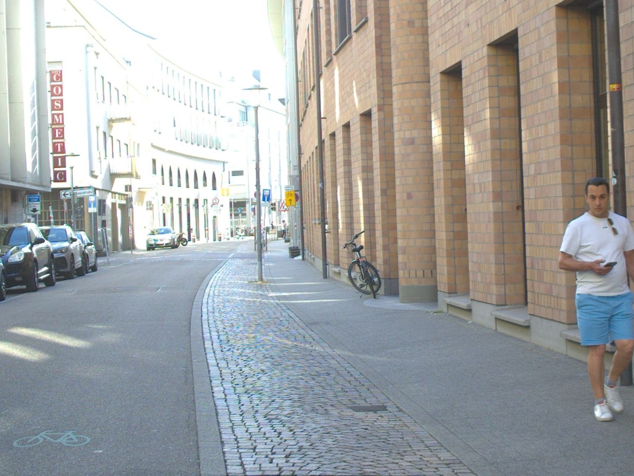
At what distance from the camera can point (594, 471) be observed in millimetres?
8224

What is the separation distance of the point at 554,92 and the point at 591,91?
0.67 metres

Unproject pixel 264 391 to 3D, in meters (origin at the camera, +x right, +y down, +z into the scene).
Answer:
(-0.47, 1.36, 12.15)

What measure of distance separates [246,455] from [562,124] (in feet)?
20.0

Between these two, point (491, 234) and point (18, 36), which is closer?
point (491, 234)

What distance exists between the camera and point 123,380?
13.0 metres

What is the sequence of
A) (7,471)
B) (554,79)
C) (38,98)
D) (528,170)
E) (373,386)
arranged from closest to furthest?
1. (7,471)
2. (373,386)
3. (554,79)
4. (528,170)
5. (38,98)

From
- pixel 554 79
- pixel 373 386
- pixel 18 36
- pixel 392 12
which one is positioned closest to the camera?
pixel 373 386

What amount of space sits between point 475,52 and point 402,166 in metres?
7.07

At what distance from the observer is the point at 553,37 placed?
13989 mm

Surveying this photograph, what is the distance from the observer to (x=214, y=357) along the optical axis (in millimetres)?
15154

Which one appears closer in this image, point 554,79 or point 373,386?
point 373,386

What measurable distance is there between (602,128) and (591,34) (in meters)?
0.92

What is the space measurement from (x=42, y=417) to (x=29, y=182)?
38.7 metres

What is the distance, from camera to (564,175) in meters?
13.8

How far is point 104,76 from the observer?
6913 centimetres

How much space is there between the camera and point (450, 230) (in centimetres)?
1982

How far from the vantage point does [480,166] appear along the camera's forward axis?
58.1ft

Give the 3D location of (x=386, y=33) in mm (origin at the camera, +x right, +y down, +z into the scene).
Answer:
(1266, -3657, 24534)

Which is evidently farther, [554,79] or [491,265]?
[491,265]

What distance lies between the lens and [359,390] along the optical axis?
12.3 m

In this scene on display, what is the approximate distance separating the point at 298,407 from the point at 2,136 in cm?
3413

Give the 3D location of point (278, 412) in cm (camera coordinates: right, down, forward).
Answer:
(-31, 140, 1101)
